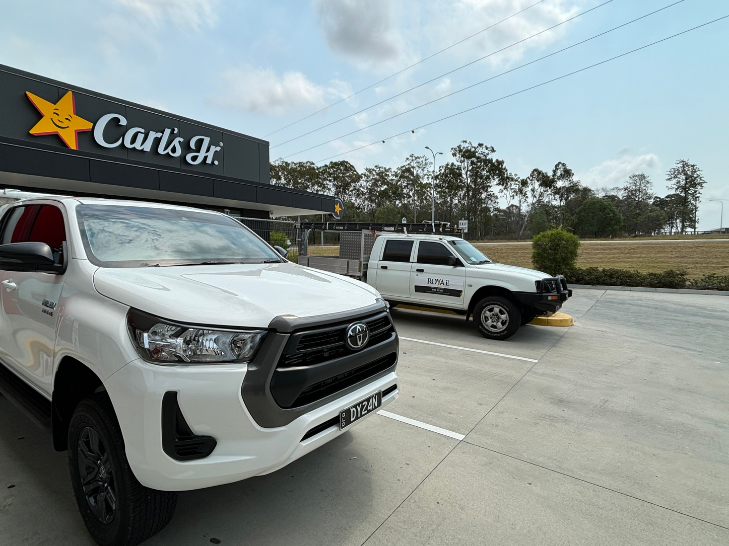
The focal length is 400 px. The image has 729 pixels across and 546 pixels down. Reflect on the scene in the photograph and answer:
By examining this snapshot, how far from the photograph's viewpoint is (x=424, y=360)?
18.9ft

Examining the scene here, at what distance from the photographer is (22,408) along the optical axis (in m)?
2.68

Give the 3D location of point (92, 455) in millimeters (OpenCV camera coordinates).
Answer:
(-1493, 1002, 2201)

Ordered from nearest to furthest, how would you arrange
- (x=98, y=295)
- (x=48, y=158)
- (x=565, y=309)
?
(x=98, y=295) → (x=48, y=158) → (x=565, y=309)

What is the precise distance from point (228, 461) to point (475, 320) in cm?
594

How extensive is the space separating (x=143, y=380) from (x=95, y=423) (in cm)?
52

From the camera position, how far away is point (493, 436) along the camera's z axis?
3.56 m

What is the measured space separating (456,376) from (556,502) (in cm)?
247

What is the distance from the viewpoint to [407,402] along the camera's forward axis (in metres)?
4.23

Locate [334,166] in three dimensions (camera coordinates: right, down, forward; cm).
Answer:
(-523, -1879, 7058)

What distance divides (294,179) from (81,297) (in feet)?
213

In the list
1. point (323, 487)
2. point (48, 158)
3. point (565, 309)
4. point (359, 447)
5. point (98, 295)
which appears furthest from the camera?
point (565, 309)

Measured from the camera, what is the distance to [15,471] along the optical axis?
2.89 meters

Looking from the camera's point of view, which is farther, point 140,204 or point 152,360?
point 140,204

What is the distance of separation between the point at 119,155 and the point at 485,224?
202 feet

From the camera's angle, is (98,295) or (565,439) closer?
(98,295)

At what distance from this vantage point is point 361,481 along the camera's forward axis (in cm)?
284

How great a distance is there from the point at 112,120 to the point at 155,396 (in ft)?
40.2

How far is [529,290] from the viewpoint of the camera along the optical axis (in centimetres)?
669

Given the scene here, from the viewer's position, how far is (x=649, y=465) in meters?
3.16

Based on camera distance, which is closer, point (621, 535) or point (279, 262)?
point (621, 535)

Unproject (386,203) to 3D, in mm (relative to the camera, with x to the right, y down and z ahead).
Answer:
(3964, -12474, 71886)

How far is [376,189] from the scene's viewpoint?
239ft
